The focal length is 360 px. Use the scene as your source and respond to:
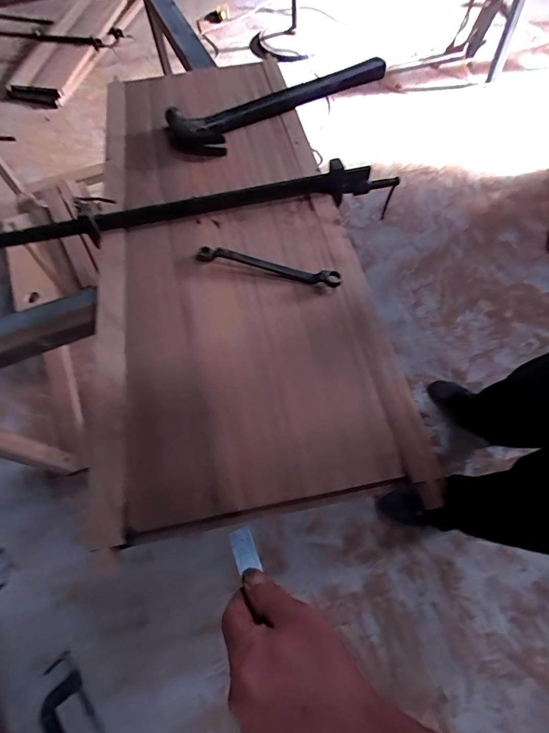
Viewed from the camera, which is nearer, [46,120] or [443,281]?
[443,281]

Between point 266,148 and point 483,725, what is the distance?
1.33m

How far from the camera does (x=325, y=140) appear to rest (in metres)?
1.68

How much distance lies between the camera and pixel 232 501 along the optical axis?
13.68 inches

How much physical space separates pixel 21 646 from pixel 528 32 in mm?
3354

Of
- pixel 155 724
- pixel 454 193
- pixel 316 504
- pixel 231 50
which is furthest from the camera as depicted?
pixel 231 50

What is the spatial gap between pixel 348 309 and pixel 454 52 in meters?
2.22

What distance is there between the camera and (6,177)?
4.067ft

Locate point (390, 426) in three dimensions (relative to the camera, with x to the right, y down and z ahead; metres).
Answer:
(0.123, 0.063, 0.376)

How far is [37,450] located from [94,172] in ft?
3.56

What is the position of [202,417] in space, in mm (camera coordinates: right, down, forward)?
(-82, 59, 405)

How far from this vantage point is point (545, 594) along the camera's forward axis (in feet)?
3.12

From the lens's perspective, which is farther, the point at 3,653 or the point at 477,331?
the point at 477,331

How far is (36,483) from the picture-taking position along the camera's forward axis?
3.415 ft

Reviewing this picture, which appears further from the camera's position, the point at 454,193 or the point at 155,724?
the point at 454,193

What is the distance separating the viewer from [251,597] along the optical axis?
0.28 m

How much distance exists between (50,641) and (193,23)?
288.5 centimetres

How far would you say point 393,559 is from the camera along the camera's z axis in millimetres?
1008

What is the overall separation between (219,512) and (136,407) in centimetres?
14.8

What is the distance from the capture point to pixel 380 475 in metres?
0.35

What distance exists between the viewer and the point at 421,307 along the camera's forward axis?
51.45 inches

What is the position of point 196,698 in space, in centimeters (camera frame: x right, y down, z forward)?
(-19.1, 81.2, 87.1)

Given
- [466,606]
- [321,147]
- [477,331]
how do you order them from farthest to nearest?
[321,147], [477,331], [466,606]
